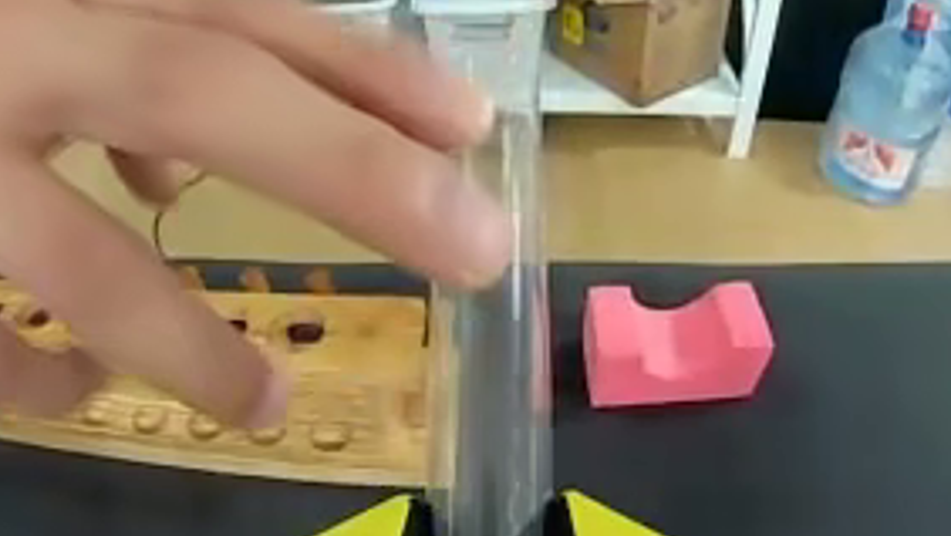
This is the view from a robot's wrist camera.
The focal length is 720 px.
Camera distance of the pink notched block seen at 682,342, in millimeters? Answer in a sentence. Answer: From the viewpoint of this photo, the pink notched block seen at 682,342 is 319 millimeters away.
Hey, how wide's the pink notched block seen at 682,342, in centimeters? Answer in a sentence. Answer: In reality, the pink notched block seen at 682,342 is 4.6 centimeters wide.
